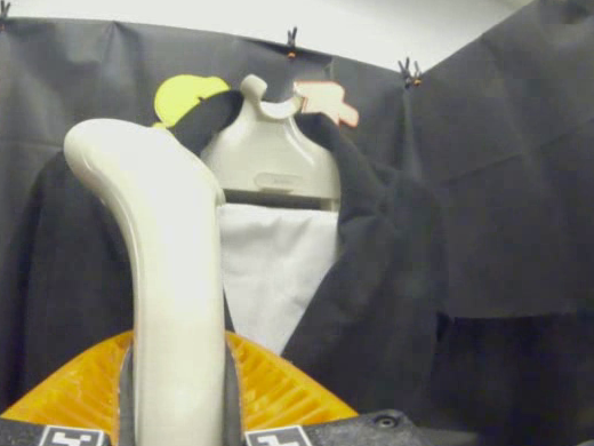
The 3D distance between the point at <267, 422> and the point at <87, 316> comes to 202 mm.
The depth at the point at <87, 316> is 225 mm.
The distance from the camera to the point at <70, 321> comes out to 220 mm.
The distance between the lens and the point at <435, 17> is 1430 mm.
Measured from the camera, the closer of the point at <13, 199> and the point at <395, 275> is the point at <395, 275>.
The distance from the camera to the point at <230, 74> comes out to 843 mm.
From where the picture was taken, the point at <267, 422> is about 82 mm away.
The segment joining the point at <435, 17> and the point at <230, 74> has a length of 1269 mm.
